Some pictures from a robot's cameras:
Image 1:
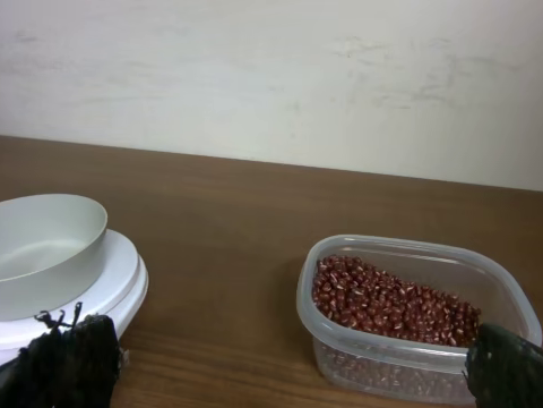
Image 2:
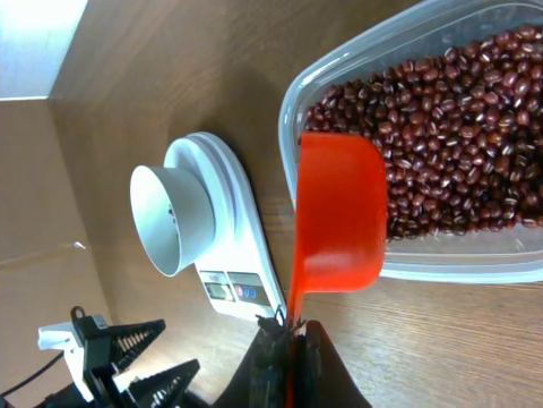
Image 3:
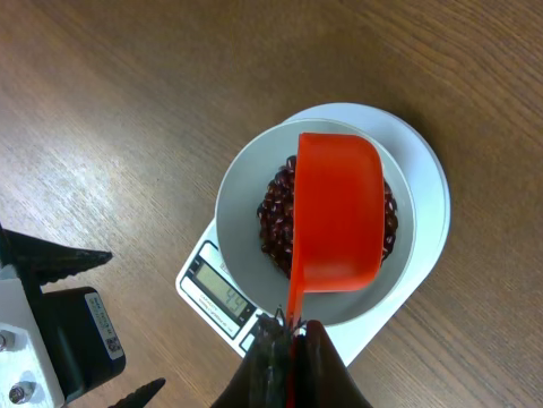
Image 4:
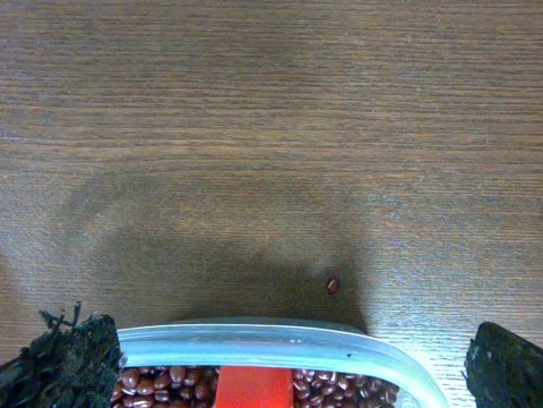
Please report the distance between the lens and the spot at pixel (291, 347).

130 mm.

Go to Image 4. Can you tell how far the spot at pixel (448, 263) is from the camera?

192 mm.

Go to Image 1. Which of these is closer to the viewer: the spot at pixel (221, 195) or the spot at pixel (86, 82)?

The spot at pixel (221, 195).

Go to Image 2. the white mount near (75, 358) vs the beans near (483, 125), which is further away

The white mount.

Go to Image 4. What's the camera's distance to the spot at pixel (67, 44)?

205 mm.

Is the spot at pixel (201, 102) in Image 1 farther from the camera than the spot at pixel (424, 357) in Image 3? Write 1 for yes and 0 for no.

1

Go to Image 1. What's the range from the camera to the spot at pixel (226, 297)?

351 mm.

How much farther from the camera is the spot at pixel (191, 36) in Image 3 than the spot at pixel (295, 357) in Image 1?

50 mm.

